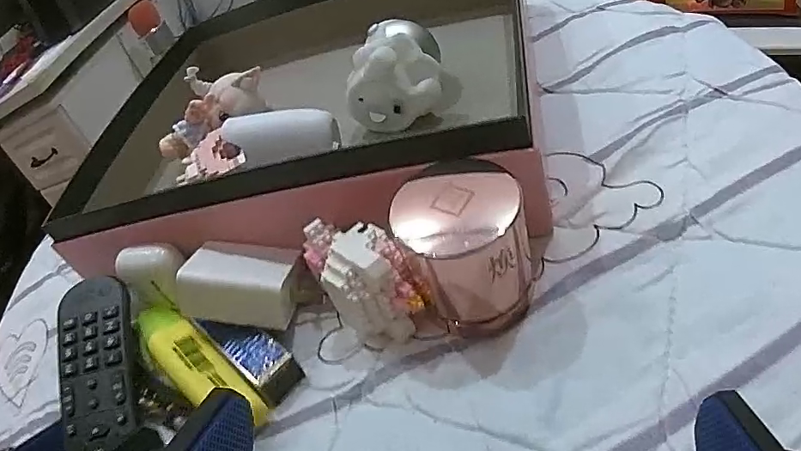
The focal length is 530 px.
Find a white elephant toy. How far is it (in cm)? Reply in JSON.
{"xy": [394, 86], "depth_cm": 26.1}
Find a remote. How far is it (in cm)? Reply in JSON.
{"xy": [90, 351], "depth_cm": 19.7}
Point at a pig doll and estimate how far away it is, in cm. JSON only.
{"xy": [224, 90], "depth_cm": 29.4}
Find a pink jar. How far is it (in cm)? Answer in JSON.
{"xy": [476, 249], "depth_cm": 16.5}
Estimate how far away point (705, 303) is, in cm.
18.0
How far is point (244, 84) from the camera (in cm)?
29.6
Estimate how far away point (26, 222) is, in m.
1.350
